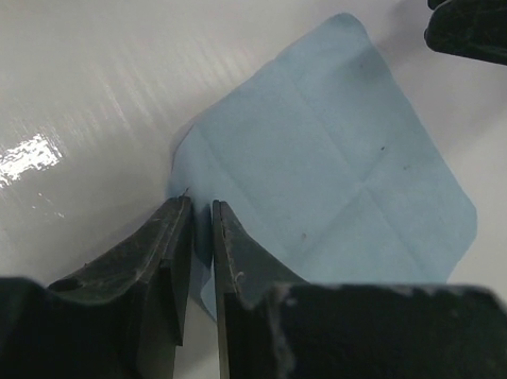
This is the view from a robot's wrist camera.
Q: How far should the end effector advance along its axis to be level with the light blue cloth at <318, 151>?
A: About 3.5 centimetres along the axis.
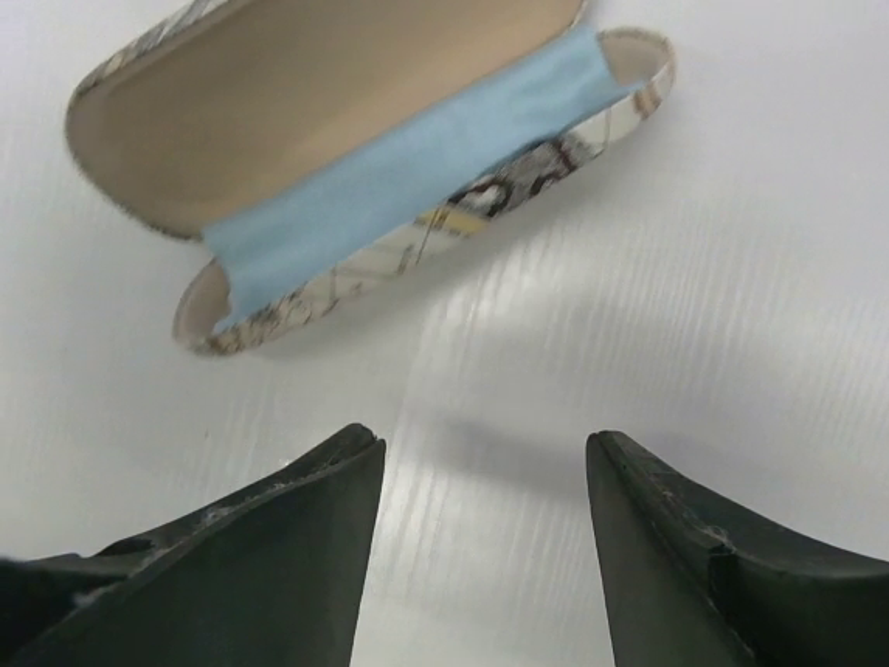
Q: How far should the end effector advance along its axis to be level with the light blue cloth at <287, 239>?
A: About 6.9 centimetres along the axis.
